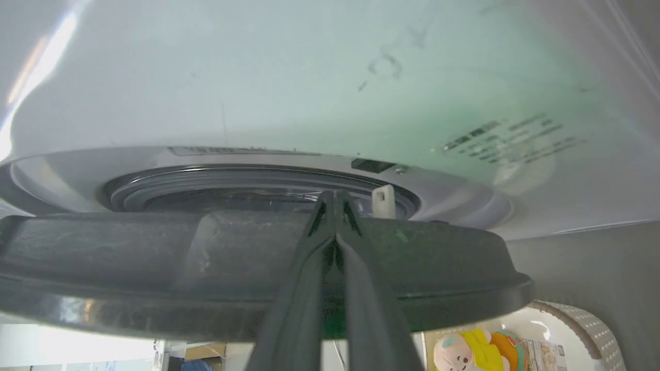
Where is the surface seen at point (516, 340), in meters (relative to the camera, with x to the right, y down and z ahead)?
(0.342, 0.287, 0.440)

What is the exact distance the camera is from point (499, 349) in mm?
424

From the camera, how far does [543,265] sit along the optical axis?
436 mm

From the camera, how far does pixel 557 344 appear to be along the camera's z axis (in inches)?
15.69

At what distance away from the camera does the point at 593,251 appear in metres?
0.382

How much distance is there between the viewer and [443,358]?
0.428 metres

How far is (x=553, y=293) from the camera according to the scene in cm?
41.1

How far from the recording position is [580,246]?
396 mm

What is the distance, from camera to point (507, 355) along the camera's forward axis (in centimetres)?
41.6

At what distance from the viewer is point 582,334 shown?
0.275 meters
